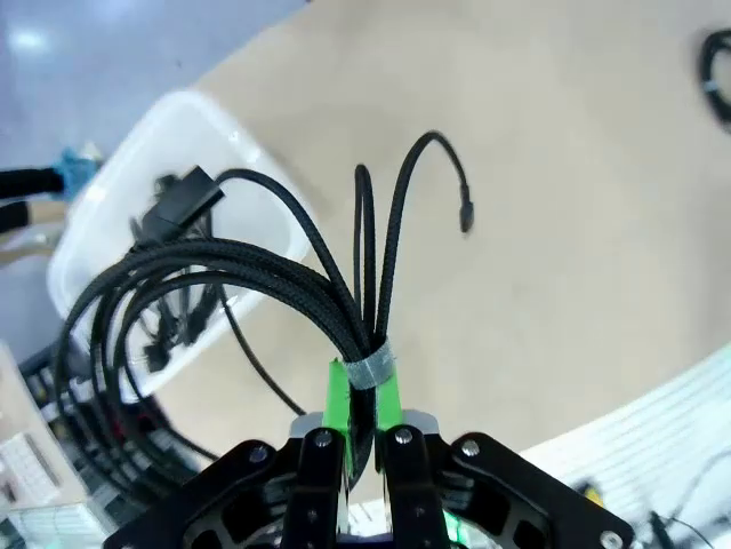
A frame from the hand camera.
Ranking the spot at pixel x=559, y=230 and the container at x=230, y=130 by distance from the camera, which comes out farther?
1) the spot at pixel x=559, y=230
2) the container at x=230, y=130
1
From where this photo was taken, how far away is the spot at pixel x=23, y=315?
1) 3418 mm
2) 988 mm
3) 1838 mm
3
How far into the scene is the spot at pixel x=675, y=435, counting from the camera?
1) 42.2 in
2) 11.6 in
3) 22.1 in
3
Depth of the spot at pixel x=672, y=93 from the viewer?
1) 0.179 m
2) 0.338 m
2
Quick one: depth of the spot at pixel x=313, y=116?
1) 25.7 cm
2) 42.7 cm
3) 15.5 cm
2
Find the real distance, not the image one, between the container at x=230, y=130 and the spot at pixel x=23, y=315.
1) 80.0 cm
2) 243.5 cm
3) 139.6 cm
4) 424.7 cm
2
